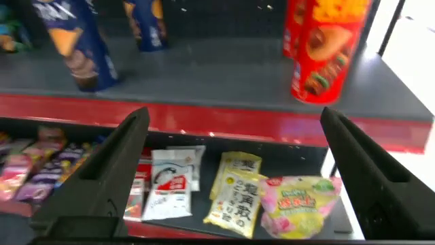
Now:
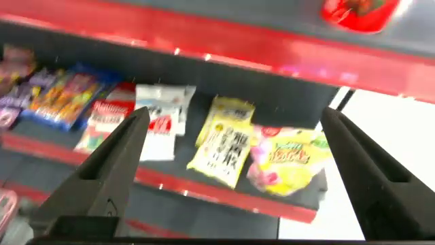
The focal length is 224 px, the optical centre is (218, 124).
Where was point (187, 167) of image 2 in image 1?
[204, 222]
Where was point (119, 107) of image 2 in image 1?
[139, 171]
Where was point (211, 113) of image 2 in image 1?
[220, 167]
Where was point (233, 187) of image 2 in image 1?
[250, 237]
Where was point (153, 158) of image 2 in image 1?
[172, 216]
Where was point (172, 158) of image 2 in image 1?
[189, 214]
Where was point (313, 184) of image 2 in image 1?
[327, 226]
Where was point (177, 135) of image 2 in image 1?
[192, 193]
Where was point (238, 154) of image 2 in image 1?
[250, 205]
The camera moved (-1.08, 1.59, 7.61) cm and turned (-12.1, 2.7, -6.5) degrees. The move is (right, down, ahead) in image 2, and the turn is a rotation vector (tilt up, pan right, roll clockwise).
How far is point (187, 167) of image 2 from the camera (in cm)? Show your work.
In image 1: (204, 222)
Lens distortion: small
With the camera's turn undone = (204, 222) rotated by (12.1, -2.7, 6.5) degrees = (187, 168)
Shift in y = 168 - 167 = 1 px, too small to triangulate
Depth by eye ≈ 57.5 cm
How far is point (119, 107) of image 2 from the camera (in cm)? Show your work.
In image 1: (139, 171)
Lens distortion: small
With the camera's turn undone = (139, 171) rotated by (12.1, -2.7, 6.5) degrees = (126, 114)
Shift in x = 126 - 119 = 7 px, too small to triangulate
Depth by eye ≈ 63.3 cm
